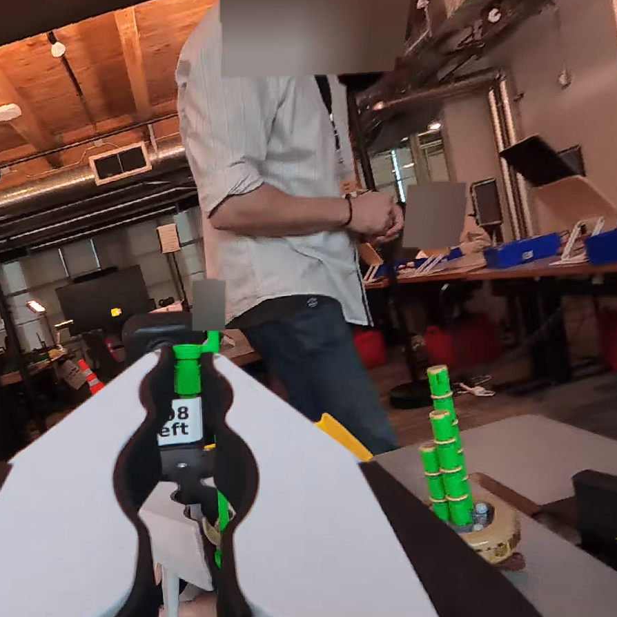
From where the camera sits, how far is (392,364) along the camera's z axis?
16.051 feet

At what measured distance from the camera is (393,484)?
0.091 m

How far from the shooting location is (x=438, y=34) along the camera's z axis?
19.172ft

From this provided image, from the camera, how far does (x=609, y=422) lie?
2663 millimetres

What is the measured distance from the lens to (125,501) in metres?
0.079

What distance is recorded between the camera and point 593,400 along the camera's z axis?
9.716 feet

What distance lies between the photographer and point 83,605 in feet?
0.199

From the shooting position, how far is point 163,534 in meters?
0.191
